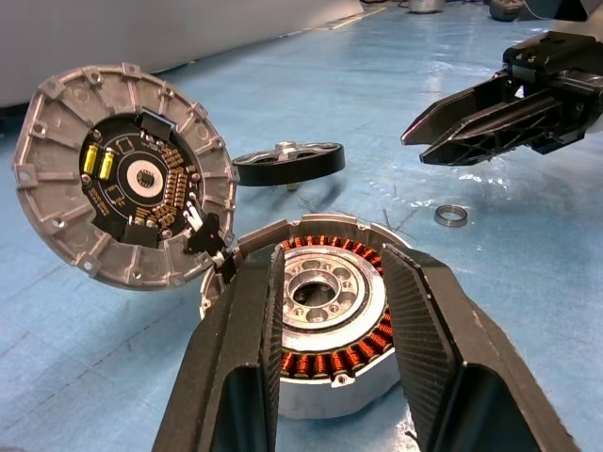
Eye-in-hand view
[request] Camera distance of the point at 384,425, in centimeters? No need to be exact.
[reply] 14 centimeters
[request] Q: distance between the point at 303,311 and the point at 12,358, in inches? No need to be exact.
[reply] 6 inches
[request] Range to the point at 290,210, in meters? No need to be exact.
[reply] 0.26 meters
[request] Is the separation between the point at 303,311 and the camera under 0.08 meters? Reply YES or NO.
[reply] NO
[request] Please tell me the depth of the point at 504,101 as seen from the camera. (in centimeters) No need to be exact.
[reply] 23 centimeters
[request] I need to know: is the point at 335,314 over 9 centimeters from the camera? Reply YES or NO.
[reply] YES
